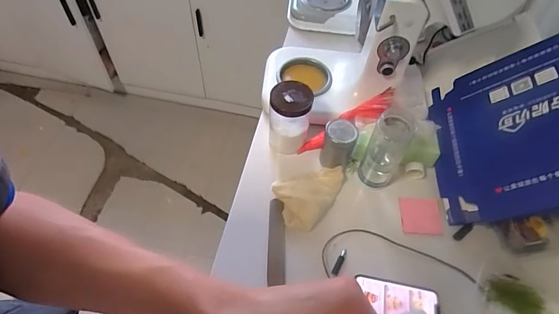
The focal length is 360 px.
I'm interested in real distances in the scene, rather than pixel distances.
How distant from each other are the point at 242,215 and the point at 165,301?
1.778 feet

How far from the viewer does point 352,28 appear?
1.00 m

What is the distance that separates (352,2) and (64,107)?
1.64 m

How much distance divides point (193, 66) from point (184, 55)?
0.07 metres

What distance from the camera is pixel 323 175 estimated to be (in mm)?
742

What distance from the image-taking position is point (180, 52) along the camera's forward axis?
1.63 metres

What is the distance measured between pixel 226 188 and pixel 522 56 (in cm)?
163.7

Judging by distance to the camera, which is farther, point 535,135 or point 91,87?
point 91,87

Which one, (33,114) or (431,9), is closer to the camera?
(431,9)

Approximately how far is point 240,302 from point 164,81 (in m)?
1.69

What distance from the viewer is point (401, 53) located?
743mm

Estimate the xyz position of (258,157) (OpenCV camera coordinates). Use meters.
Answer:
(-0.046, 0.000, 0.813)

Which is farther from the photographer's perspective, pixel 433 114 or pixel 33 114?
pixel 33 114

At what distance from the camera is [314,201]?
0.69m

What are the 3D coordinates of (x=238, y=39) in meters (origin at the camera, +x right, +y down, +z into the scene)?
(-0.173, -0.497, 1.531)

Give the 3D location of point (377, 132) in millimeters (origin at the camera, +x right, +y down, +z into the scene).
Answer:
(175, -43, 641)

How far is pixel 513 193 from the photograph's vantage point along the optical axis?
0.63 metres

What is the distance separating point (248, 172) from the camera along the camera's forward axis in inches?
31.89

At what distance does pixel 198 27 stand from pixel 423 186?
3.613 ft

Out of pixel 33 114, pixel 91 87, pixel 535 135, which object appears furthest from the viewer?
pixel 91 87

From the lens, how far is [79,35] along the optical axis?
1.53m

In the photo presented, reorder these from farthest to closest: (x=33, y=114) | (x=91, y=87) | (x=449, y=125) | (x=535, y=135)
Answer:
(x=91, y=87) > (x=33, y=114) > (x=449, y=125) > (x=535, y=135)

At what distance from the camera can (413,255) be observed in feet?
2.21
